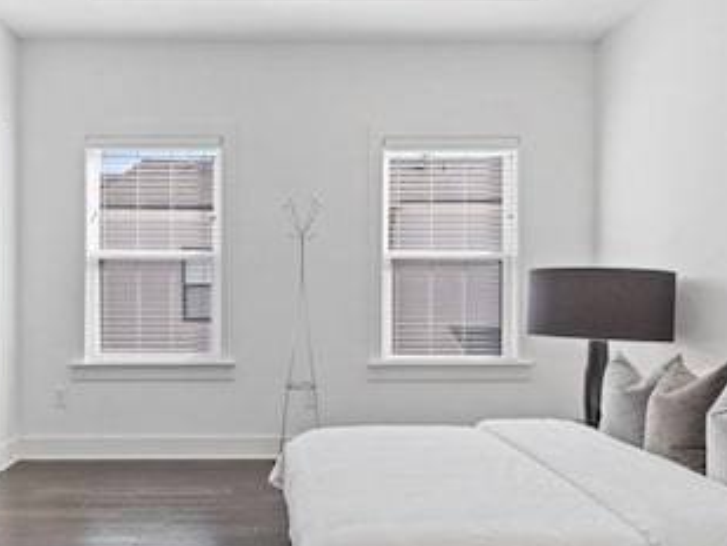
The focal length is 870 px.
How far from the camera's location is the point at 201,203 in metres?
5.49

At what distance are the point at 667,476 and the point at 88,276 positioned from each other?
3.79 m

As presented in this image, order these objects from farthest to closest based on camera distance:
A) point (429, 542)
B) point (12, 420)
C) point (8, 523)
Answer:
point (12, 420)
point (8, 523)
point (429, 542)

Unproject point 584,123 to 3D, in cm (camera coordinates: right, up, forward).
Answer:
(138, 94, 571)

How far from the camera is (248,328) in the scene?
5.44m

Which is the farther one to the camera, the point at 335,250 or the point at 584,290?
the point at 335,250

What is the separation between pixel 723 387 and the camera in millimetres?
3188

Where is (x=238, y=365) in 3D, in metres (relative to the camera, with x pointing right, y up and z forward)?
(-0.79, -0.59, 5.43)

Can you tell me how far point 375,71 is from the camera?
5.54 m

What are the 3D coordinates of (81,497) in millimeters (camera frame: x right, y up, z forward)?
(-1471, -1170, 4388)

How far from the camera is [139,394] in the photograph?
5352mm

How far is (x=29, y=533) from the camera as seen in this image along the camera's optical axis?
3.74 meters

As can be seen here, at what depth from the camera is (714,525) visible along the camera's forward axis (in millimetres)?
2227

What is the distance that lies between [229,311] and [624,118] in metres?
2.63

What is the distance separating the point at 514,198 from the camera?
5.70 m

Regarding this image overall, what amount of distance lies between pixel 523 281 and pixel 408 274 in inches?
28.5

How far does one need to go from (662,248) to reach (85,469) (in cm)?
349

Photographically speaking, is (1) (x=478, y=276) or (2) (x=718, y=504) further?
(1) (x=478, y=276)

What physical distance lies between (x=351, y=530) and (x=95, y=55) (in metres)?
4.09

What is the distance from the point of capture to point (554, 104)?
5.68m

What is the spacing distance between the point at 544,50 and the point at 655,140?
1097 millimetres

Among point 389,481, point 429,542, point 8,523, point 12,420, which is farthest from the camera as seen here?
point 12,420
